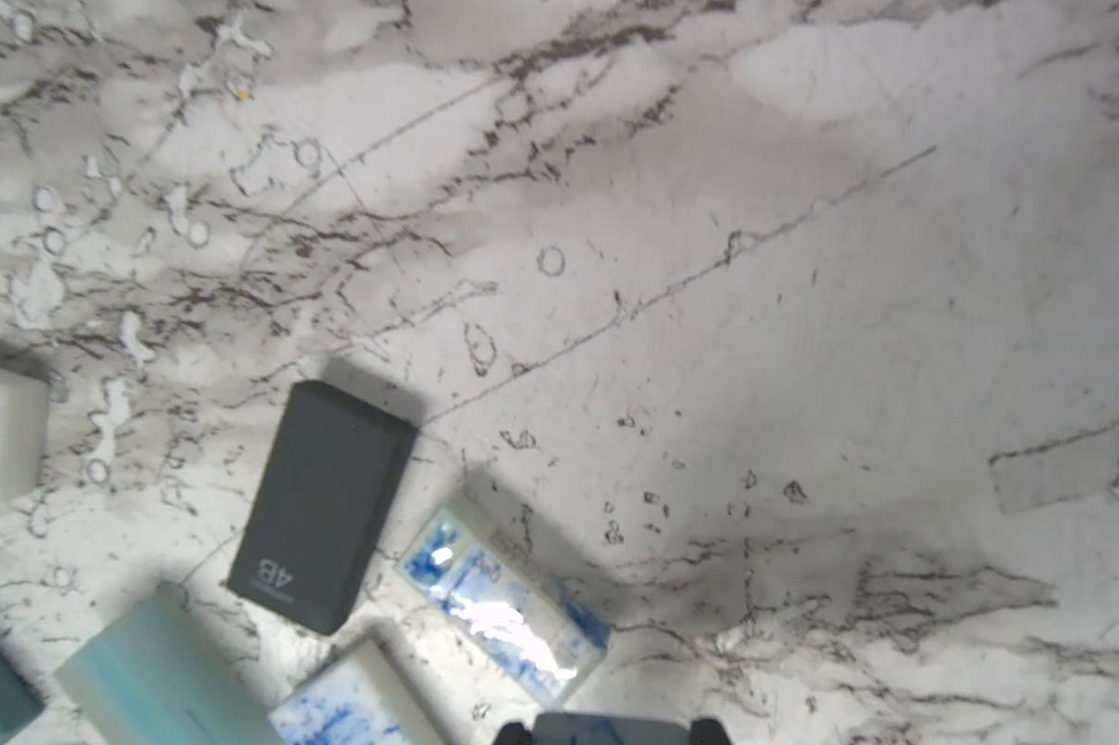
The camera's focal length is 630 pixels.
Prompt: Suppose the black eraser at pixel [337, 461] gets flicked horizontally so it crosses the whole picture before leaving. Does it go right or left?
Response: right

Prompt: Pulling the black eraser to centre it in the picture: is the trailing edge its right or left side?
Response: left

